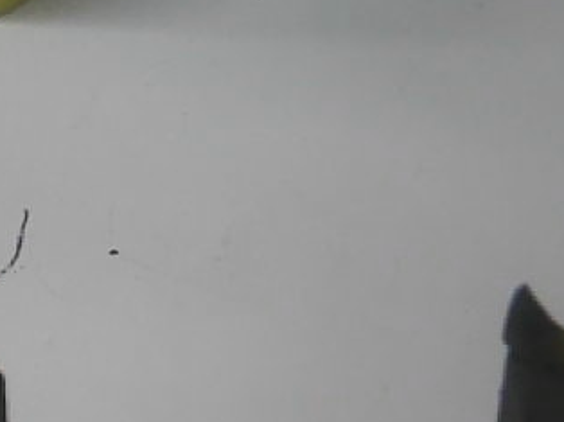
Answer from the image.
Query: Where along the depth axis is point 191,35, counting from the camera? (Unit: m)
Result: Its depth is about 0.363 m.
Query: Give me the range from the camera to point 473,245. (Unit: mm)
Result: It's about 341 mm away.
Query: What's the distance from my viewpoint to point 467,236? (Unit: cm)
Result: Roughly 34.2 cm.
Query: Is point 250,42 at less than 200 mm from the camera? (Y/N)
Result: N
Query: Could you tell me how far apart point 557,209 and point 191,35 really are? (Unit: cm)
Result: About 16.1 cm, straight-line.
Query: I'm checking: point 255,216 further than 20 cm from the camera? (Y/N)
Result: Y
